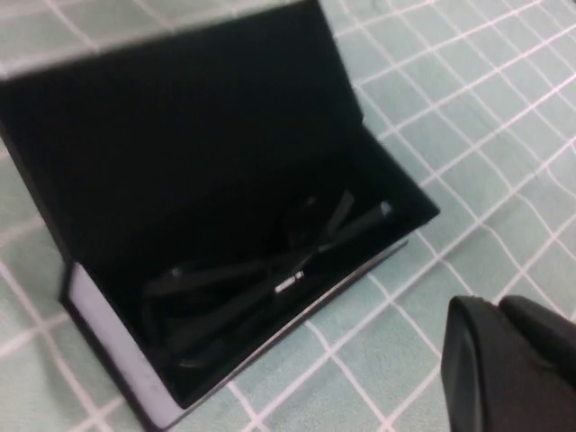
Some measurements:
depth of the spot at 40,318
(A) 21.8 centimeters (B) 37.1 centimeters
(A) 21.8 centimeters
depth of the spot at 397,266
(A) 42.1 centimeters (B) 21.5 centimeters (C) 30.1 centimeters
(C) 30.1 centimeters
depth of the spot at 404,104
(A) 37.3 centimeters (B) 18.1 centimeters (C) 8.7 centimeters (D) 4.2 centimeters
(A) 37.3 centimeters
depth of the spot at 115,409
(A) 31.4 centimeters (B) 20.7 centimeters
(B) 20.7 centimeters
depth of the spot at 508,400
(A) 3.2 centimeters (B) 7.0 centimeters (C) 0.7 centimeters (D) 1.5 centimeters
(B) 7.0 centimeters
depth of the spot at 428,349
(A) 14.0 centimeters (B) 28.2 centimeters
(B) 28.2 centimeters
Depth to the spot at 22,333, please.
(A) 45.4 centimeters (B) 10.0 centimeters (C) 21.3 centimeters
(C) 21.3 centimeters
How far apart are the spot at 397,266 and the spot at 404,104 in real space, point to point?
(A) 13.0 centimeters (B) 6.2 centimeters
(A) 13.0 centimeters
